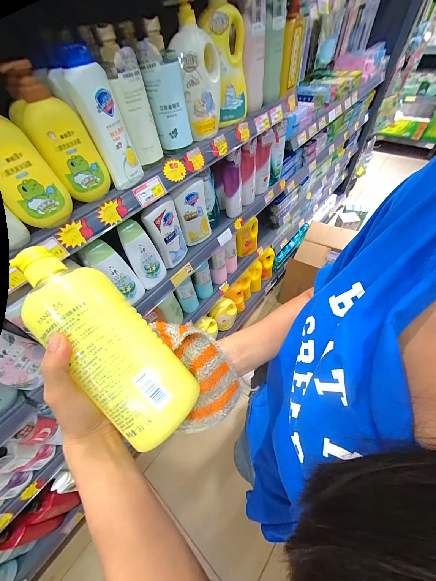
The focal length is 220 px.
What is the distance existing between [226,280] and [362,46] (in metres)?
1.512

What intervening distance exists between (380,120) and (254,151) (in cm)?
138.4

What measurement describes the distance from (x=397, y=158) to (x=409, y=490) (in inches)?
113.91

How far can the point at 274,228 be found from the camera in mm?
1276

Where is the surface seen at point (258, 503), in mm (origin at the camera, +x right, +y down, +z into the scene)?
(69, 365, 370)

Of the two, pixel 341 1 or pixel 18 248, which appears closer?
pixel 18 248

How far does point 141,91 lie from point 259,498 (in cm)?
76.6

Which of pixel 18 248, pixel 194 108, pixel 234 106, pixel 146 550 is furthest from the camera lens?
pixel 234 106

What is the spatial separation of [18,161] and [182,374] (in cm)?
38.4

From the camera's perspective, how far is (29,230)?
1.206 feet

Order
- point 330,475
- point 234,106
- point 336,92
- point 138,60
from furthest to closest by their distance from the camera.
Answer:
point 336,92
point 234,106
point 138,60
point 330,475

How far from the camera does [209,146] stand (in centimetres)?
56.6

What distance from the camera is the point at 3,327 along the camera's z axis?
43.3cm

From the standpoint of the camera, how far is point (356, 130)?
1409 millimetres

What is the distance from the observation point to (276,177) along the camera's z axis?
0.943 m

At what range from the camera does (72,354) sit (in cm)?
19.5

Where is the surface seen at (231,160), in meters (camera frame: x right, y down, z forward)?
(0.042, -0.418, 0.695)

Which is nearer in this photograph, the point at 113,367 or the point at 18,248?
the point at 113,367

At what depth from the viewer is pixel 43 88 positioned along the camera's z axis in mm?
315

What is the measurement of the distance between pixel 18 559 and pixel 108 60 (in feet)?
4.902

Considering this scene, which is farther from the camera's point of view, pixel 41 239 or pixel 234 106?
pixel 234 106

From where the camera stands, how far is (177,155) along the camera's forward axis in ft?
1.761

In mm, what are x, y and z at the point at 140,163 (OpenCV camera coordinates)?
(-170, -278, 475)
